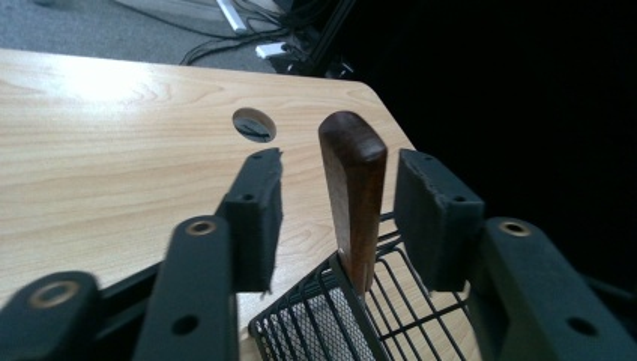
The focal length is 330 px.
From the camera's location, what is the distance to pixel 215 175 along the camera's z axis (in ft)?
0.950

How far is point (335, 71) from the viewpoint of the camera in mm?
1734

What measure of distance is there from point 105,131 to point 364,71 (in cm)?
149.3

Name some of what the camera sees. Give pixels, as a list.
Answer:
- upright wooden handle (353, 197)

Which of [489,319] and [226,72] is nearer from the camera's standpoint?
[489,319]

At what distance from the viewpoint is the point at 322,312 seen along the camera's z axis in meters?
0.242

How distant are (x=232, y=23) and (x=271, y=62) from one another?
290 millimetres

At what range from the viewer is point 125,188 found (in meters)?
0.243

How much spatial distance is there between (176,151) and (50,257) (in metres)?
0.121

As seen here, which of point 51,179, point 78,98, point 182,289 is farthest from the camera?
point 78,98

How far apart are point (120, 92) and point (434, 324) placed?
36.0 centimetres

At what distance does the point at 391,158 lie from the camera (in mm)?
444

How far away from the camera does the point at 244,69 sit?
150.7 centimetres

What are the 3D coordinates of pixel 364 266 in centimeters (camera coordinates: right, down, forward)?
(1.4, 2.6, 10.0)

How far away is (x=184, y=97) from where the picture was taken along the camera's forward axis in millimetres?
326

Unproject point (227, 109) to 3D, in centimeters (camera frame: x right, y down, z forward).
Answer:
(-9.7, -7.6, 34.6)

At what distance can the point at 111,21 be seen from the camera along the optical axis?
1.265 metres

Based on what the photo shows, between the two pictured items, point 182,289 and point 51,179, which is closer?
point 182,289
